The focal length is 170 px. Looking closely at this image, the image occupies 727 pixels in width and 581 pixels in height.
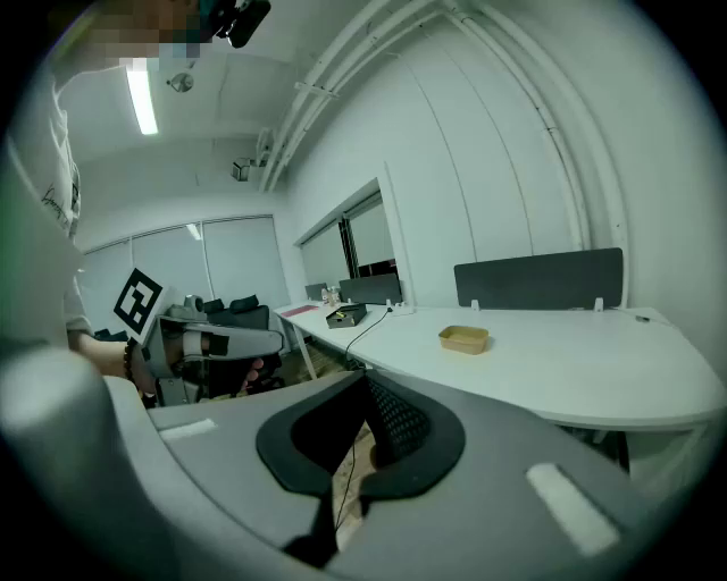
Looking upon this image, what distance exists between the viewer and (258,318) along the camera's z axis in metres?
1.64

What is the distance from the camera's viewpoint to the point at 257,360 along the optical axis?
0.18 m

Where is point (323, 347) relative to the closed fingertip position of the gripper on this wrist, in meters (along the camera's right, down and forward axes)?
(-0.668, 0.928, 2.532)

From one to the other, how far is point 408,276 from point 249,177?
3133 millimetres

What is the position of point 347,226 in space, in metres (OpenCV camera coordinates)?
(-0.206, -0.698, 1.897)

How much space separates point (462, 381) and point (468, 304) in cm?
56.4

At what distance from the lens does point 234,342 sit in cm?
14.5

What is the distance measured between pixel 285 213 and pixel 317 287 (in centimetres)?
161.6

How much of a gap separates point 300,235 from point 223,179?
5.739ft

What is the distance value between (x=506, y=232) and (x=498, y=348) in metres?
0.61

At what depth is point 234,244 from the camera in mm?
2253

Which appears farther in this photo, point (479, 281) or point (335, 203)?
point (335, 203)

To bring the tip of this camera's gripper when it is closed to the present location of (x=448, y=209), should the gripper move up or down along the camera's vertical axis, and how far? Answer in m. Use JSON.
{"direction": "up", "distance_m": 0.517}

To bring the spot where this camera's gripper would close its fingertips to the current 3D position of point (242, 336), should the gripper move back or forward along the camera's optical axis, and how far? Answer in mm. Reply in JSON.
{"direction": "forward", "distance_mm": 46}

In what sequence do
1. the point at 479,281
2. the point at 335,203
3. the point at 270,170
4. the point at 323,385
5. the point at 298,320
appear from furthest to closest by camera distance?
the point at 270,170 > the point at 335,203 > the point at 298,320 > the point at 479,281 > the point at 323,385

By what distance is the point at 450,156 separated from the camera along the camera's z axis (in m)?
0.81

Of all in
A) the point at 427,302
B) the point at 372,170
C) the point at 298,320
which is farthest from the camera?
the point at 298,320

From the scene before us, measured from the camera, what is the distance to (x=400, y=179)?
109.5 cm

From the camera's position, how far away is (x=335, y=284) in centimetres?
226.6

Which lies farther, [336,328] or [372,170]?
[372,170]

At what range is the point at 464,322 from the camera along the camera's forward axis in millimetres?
725

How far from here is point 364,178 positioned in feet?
4.39

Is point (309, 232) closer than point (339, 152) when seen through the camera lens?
No

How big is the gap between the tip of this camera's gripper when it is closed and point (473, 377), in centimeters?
46.1

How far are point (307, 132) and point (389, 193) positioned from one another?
194.2 centimetres

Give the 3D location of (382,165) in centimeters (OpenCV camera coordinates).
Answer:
(13.2, -93.7, 114.9)

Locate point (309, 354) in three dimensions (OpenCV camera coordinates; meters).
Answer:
(-0.860, 1.048, 2.490)
